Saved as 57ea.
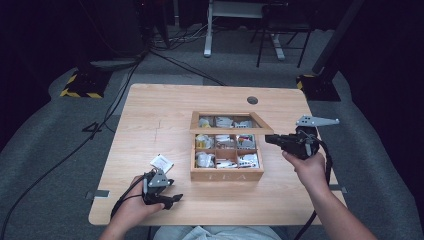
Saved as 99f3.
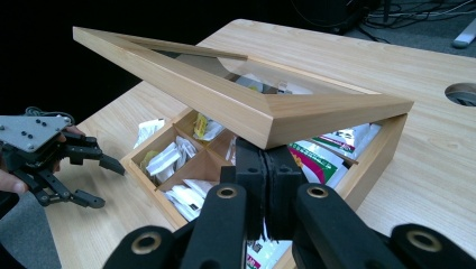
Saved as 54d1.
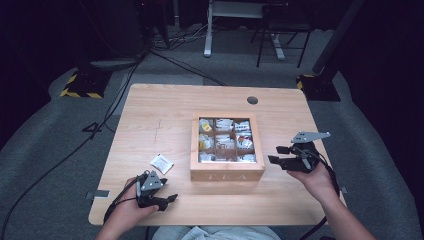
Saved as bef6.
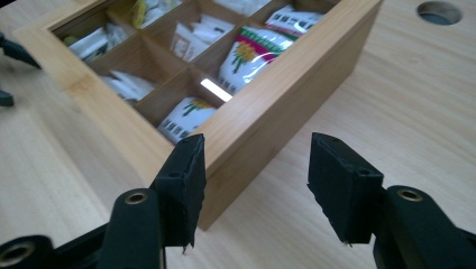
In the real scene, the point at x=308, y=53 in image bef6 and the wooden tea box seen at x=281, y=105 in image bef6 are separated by 4 centimetres, point to point.
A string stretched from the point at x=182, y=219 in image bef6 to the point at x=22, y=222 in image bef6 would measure 24 centimetres.
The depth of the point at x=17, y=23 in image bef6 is 38 centimetres.
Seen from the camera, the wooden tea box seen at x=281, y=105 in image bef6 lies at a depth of 16 centimetres.
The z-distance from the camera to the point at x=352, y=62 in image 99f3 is 43 centimetres.
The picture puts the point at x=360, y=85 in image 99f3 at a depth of 38 centimetres.
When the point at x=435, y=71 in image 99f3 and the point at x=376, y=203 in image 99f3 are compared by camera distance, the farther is the point at x=435, y=71 in image 99f3.
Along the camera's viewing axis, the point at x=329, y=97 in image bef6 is 25 centimetres out.
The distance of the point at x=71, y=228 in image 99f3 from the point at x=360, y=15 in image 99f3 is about 196 centimetres.
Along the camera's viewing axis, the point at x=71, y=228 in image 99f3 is 34 centimetres out.
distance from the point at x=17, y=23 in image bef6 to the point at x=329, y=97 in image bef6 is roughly 48 centimetres
